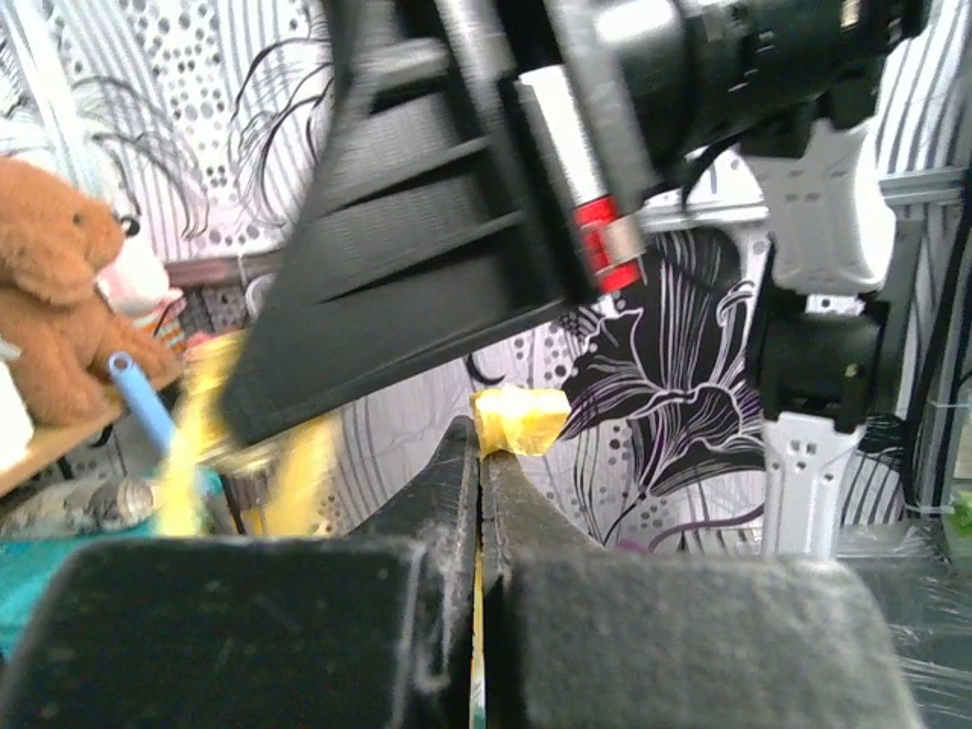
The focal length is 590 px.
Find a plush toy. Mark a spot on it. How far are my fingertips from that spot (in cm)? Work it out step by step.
Where the fingertips would meet: pixel (479, 435), depth ≈ 15.0 cm
Plush toy: pixel (63, 234), depth ≈ 48.6 cm
Forward = object depth - fingertip depth = 48.6 - 15.0 = 33.6 cm
Right of the fingertips ≈ -35.1 cm
Down from the fingertips ≈ -13.2 cm
Straight-line distance = sqrt(forward^2 + right^2 + down^2) = sqrt(33.6^2 + (-35.1)^2 + (-13.2)^2) = 50.4 cm
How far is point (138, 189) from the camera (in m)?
0.765
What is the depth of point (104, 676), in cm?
3.0
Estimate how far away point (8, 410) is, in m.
0.441
